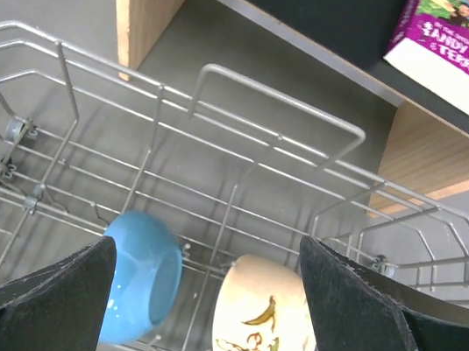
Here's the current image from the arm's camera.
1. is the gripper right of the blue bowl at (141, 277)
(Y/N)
Y.
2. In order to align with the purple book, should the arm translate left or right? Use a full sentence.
From the hand's current position, the purple book is to the right.
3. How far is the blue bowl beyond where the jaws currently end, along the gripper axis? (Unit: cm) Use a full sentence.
To be level with the blue bowl, the gripper must still advance 4.1 cm.
